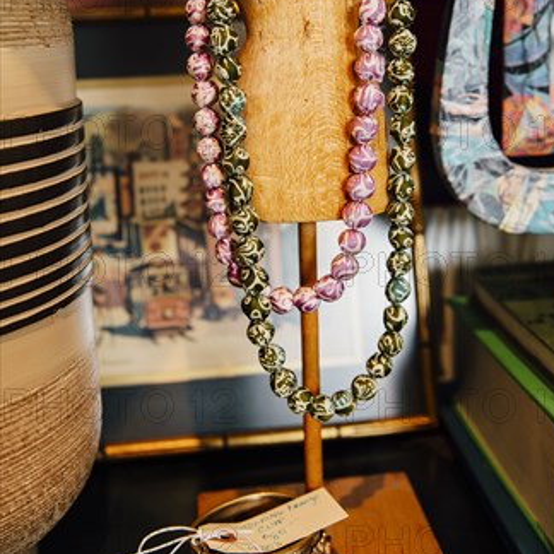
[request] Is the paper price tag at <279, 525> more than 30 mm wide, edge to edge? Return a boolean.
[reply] false
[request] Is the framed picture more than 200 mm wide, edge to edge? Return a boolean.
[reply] true
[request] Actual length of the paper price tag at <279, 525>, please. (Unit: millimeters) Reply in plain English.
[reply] The object referred to as the paper price tag at <279, 525> is roughly 66 mm long.
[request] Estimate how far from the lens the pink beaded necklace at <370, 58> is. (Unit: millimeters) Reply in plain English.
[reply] Measured from the camera, the pink beaded necklace at <370, 58> is 616 mm away.
